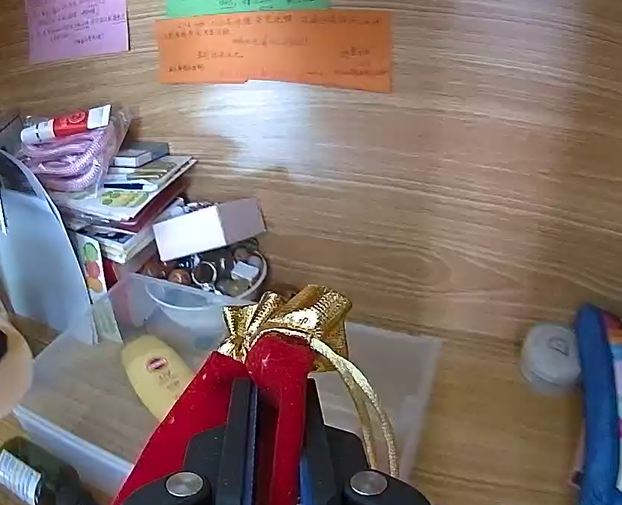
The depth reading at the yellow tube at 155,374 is 331mm.
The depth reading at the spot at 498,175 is 342mm.
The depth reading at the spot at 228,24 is 346mm.
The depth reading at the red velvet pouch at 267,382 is 107mm.
